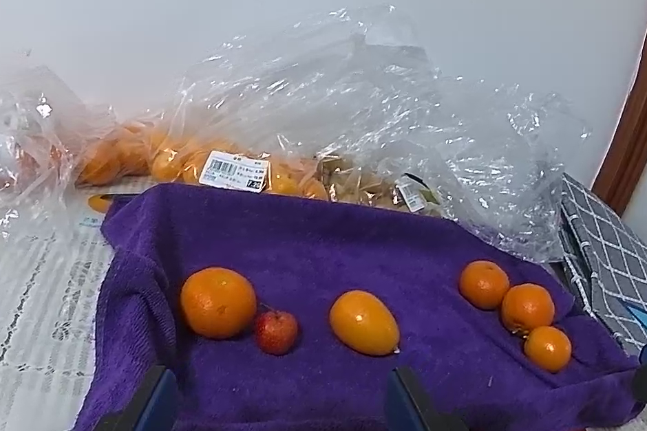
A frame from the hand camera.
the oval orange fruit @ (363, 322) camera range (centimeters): 22.8
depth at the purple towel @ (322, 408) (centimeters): 19.9
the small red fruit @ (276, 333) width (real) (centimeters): 2.3
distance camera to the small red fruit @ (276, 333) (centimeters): 21.8
